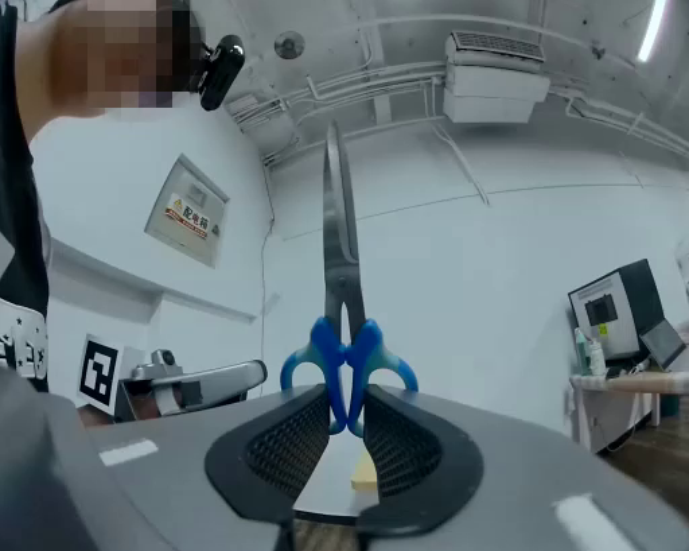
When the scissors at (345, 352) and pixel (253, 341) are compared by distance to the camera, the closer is the scissors at (345, 352).
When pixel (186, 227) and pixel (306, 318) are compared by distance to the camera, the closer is pixel (186, 227).
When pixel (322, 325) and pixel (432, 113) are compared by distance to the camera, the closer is pixel (322, 325).
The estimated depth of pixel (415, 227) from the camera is 1.40m.
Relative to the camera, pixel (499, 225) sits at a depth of 1.24m.
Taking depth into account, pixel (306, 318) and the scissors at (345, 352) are 1.31m apart.
